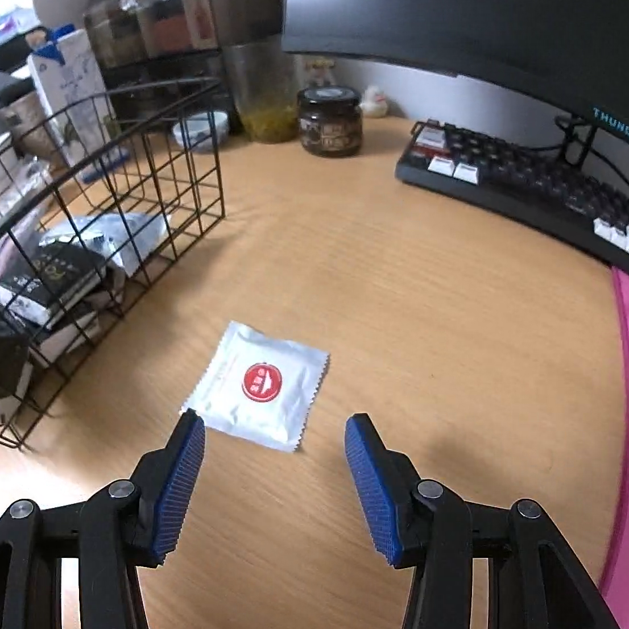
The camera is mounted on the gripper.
Does the red circle measure wider than 1 centimetre across? (yes/no) yes
Need depth of the keyboard from the camera. Give it in centimetres. 24.8 centimetres
Ranking the dark jar and the red circle by distance from the camera, which comes out farther? the dark jar
